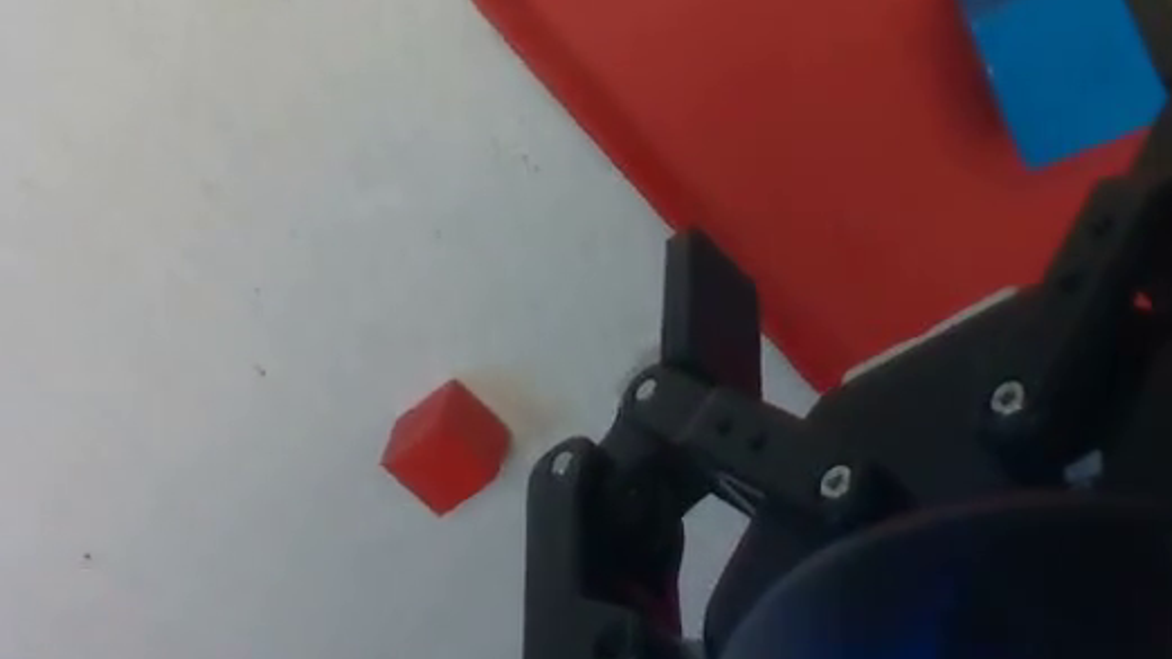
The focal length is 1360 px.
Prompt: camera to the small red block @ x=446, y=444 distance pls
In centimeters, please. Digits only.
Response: 46.5

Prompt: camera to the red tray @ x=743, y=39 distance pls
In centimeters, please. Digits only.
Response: 42.1

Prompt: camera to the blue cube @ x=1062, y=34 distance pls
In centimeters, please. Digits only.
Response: 37.0

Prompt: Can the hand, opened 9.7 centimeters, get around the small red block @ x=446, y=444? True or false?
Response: True

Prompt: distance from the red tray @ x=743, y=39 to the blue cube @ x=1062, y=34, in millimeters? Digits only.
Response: 100

